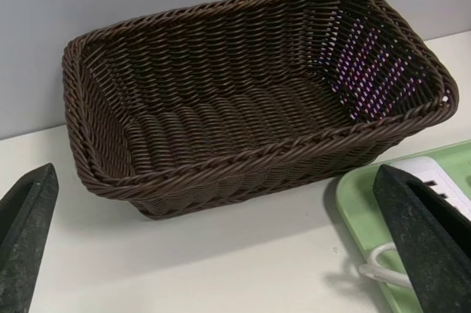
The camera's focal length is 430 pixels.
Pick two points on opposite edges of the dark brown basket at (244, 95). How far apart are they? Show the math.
True size ≈ 29.8 cm
Edge pixels: (69, 135), (434, 56)
Apparent size = √((434 − 69)² + (135 − 56)²) = 373 px
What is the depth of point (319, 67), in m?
0.462
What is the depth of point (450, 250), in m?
0.086
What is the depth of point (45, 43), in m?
0.406
